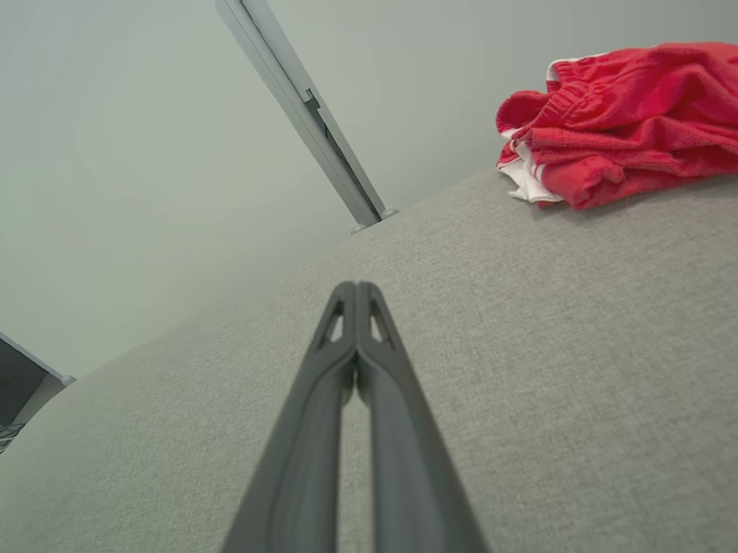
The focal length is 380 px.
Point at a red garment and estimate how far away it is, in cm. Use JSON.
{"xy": [665, 116], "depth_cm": 22.2}
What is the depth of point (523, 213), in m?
0.30
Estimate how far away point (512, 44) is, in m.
0.58
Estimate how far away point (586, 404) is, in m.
0.17
